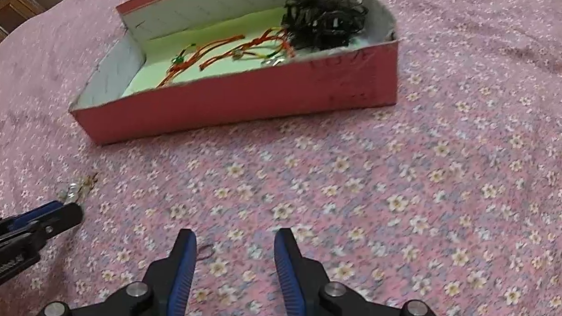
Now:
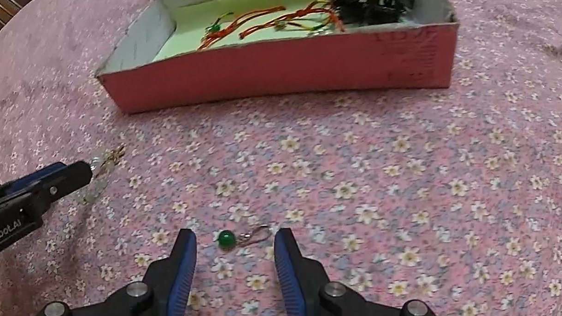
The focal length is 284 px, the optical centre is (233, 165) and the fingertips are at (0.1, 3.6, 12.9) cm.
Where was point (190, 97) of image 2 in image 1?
[152, 129]
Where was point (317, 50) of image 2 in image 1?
[260, 81]
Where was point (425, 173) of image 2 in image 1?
[363, 191]
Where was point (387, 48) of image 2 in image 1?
[324, 73]
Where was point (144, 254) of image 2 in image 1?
[110, 271]
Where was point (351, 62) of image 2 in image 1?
[291, 90]
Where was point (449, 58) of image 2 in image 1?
[391, 76]
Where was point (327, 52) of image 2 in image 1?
[269, 82]
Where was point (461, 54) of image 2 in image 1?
[411, 69]
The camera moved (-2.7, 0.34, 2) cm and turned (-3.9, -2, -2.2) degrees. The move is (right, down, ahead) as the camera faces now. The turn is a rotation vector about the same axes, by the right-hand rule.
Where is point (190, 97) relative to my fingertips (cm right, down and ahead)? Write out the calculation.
Match in image 1: (152, 129)
Lens distortion: too large to triangulate
Estimated depth: about 21.2 cm
Right of the camera: about -3.3 cm
Down from the camera: about -5.2 cm
Offset = (right, down, depth) - fingertips = (-3.3, -5.2, 21.2) - (0.1, 3.6, 12.9) = (-3.4, -8.8, 8.3) cm
Between the fingers? no
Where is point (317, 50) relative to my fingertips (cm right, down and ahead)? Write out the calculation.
Match in image 1: (260, 81)
Lens distortion: too large to triangulate
Estimated depth: about 15.6 cm
Right of the camera: about 5.0 cm
Down from the camera: about -6.9 cm
Offset = (right, down, depth) - fingertips = (5.0, -6.9, 15.6) - (0.1, 3.6, 12.9) = (4.9, -10.5, 2.7) cm
Between the fingers? no
